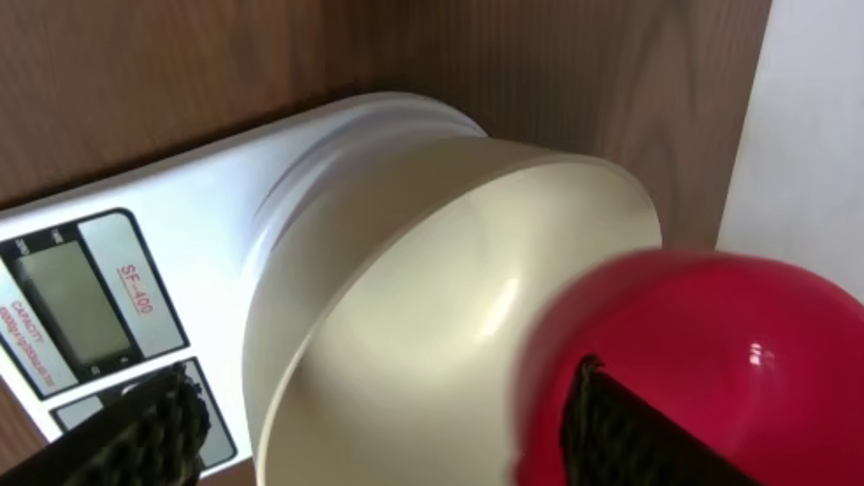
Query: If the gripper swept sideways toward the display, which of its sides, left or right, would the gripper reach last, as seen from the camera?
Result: left
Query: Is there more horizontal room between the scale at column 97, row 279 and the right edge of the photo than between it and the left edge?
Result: yes
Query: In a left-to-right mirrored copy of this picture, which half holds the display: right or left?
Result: right
